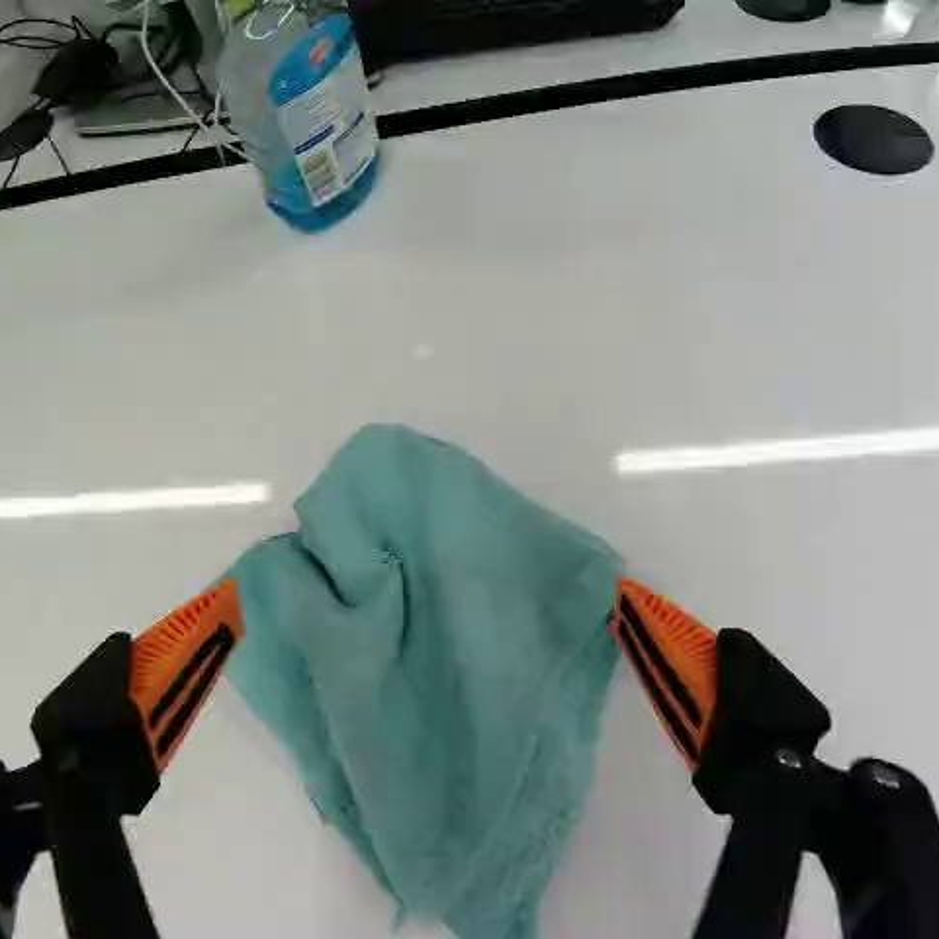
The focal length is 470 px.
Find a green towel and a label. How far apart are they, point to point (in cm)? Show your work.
Green towel: pixel (427, 654), depth ~ 23.4 cm
Label: pixel (317, 89), depth ~ 32.1 cm
Difference in the image plane ~ 36.9 cm
Depth difference = 32.1 - 23.4 = 8.7 cm
Distance = sqrt(difference in the image plane**2 + depth difference**2) = sqrt(36.9**2 + 8.7**2) = 37.9 cm
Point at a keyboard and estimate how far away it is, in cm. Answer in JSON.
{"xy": [396, 30], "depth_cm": 45.1}
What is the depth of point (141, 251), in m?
0.415
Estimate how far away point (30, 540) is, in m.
0.312
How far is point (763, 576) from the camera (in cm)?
25.1
